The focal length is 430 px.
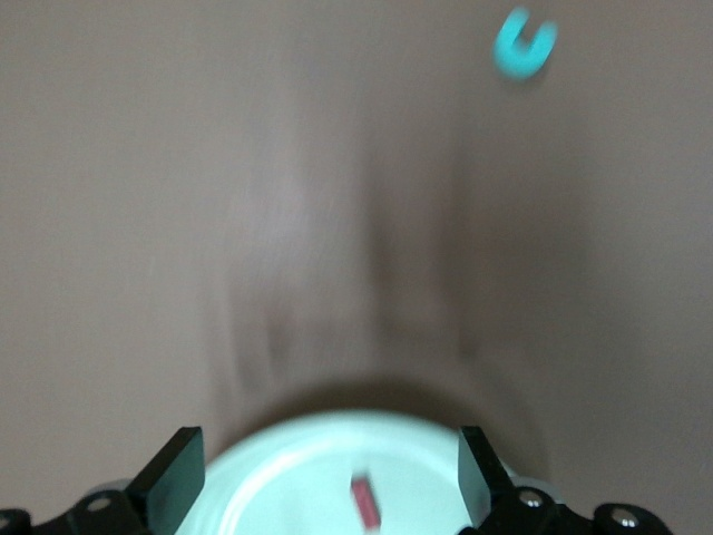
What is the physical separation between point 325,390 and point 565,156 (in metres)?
0.16

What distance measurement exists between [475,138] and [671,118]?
0.09m

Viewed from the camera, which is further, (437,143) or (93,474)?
(93,474)

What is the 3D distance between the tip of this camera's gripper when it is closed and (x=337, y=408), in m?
0.05

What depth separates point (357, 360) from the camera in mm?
213

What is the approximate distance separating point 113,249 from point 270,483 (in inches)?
5.46

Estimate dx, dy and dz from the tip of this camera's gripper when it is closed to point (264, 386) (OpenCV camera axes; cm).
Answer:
(-3.7, -0.5, 5.1)

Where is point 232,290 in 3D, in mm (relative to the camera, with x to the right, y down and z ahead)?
(-62, 9, 211)

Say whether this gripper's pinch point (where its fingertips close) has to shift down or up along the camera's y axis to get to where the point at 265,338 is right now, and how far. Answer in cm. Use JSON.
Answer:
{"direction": "up", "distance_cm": 3.0}

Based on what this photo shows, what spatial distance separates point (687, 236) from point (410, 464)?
17.2cm

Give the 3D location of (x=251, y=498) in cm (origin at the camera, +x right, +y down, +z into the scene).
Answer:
(-5.4, 11.3, 21.4)

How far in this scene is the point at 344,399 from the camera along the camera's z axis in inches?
8.48

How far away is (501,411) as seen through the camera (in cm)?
21.5

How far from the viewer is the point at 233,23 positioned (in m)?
0.20

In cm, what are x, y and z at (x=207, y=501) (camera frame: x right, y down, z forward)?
(-7.3, 11.0, 20.6)

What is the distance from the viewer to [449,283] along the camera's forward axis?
20.9 centimetres

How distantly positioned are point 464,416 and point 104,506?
16.1cm

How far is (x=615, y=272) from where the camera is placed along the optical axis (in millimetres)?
206

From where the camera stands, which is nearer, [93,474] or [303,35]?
[303,35]

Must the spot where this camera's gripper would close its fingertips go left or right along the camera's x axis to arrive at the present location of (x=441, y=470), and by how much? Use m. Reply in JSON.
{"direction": "right", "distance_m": 0.050}

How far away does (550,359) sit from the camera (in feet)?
0.69

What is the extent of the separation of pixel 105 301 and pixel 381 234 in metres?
0.14

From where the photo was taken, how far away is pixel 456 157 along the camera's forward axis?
20.2 cm

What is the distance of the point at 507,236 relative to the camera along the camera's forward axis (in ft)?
0.68
